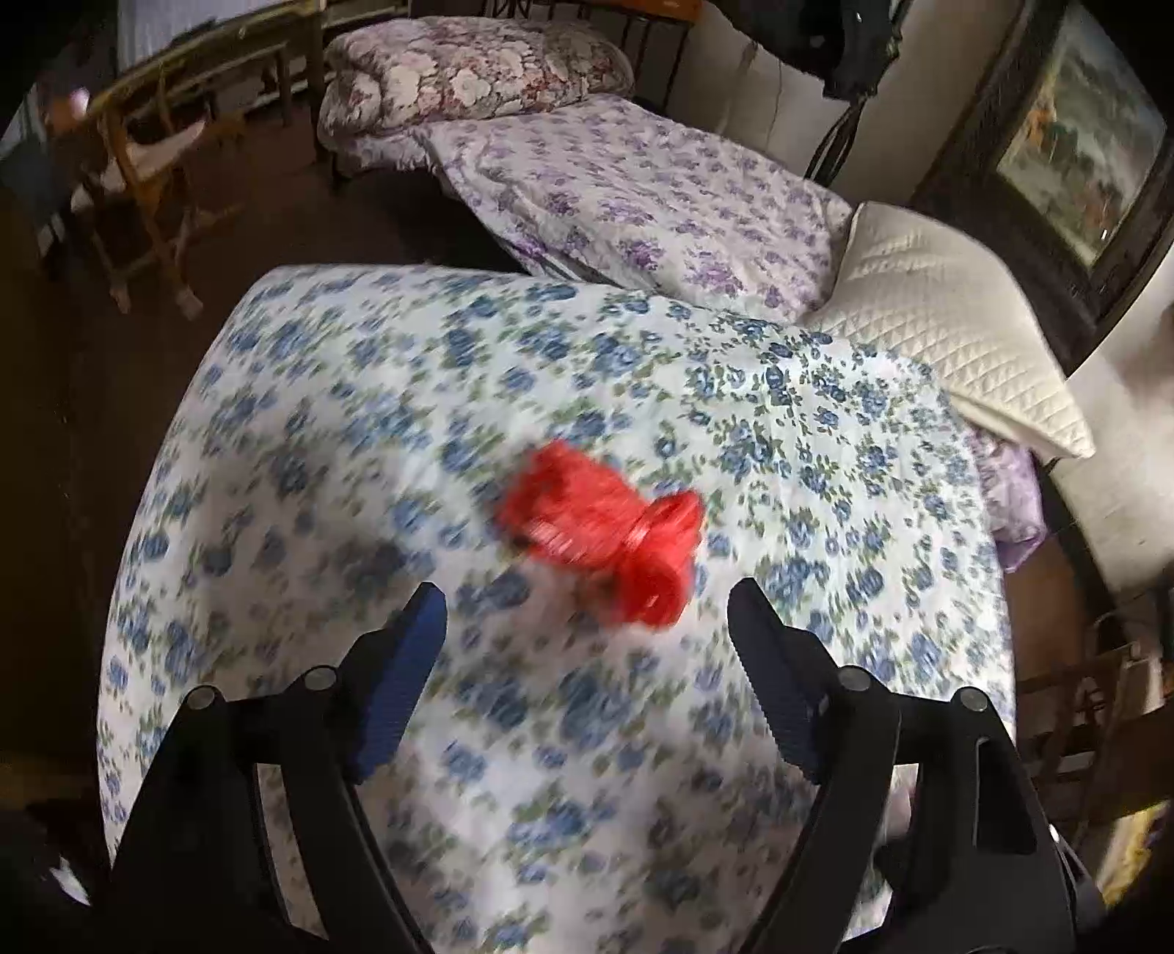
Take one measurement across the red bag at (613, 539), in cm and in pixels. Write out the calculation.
Real span: about 6.8 cm
Edge pixels: (504, 498), (692, 569)
Apparent span = sqrt((692 - 504)^2 + (569 - 498)^2) = 201 px
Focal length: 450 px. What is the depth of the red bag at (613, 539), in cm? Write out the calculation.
Distance = focal length * real span / apparent span = 450 * 6.8 / 201 = 15.2 cm
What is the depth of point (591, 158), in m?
0.748
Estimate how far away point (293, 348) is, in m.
0.186
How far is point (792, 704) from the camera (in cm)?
7.4
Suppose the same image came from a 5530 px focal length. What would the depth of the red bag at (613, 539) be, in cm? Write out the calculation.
Distance = focal length * real span / apparent span = 5530 * 6.8 / 201 = 187.1 cm
